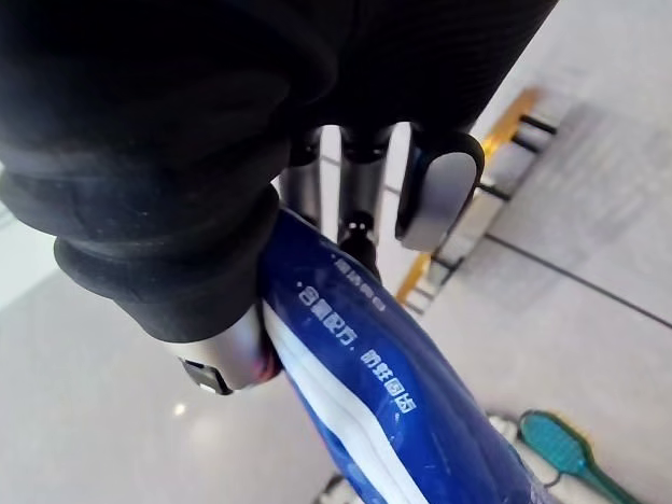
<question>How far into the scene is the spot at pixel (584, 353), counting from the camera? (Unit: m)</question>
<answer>0.498 meters.</answer>
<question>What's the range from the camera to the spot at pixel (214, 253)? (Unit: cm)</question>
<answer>6.5 centimeters.</answer>
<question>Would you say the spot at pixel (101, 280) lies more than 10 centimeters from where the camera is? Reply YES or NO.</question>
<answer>NO.</answer>
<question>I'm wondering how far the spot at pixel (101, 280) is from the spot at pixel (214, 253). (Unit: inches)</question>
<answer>0.9 inches.</answer>
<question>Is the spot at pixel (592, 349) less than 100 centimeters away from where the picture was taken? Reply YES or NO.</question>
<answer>YES.</answer>
